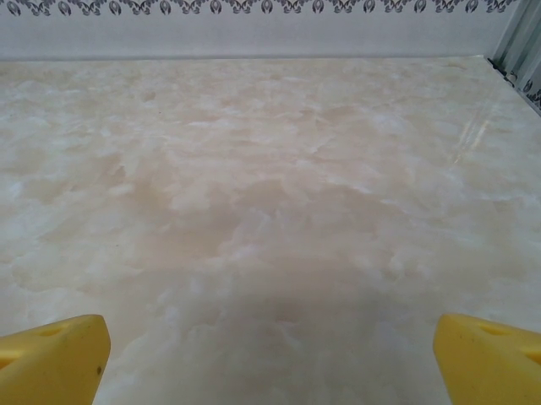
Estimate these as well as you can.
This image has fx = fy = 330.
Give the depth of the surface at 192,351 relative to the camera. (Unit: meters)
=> 0.167 meters
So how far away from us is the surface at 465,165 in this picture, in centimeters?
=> 26.2 centimeters
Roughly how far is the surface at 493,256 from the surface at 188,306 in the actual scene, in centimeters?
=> 18.6 centimeters
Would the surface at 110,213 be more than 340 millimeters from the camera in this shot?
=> no
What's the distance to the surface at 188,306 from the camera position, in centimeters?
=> 18.3 centimeters
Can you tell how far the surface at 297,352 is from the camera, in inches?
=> 6.6 inches
